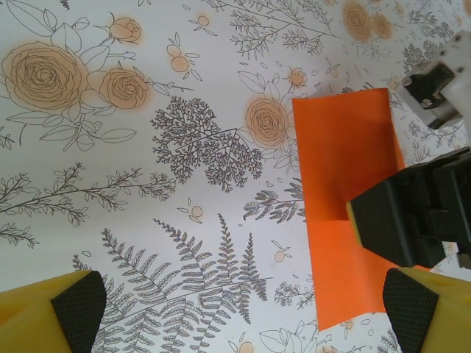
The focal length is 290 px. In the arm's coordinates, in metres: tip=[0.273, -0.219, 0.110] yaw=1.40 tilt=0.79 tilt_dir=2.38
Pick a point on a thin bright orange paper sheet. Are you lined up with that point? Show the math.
Thin bright orange paper sheet: pixel (347, 143)
Going straight down, the gripper lands at: (166, 258)
Gap right in the picture ~ 0.160 m
Gap up in the picture ~ 0.091 m
Picture right, in the arm's axes = (cos(yaw), sin(yaw)) = (cos(1.40), sin(1.40)) = (0.170, 0.985)
Picture up, in the arm's axes = (-sin(yaw), cos(yaw)) = (-0.985, 0.170)
Move = gap right * picture right + gap up * picture up = 0.160 * (0.170, 0.985) + 0.091 * (-0.985, 0.170) = (-0.062, 0.173) m
New position = tip + move = (0.273, -0.219) + (-0.062, 0.173) = (0.211, -0.046) m
Length of the move = sqrt((-0.062)**2 + 0.173**2) = 0.184 m
Lined up (within 0.02 m)? 0.184 >= 0.02, so no
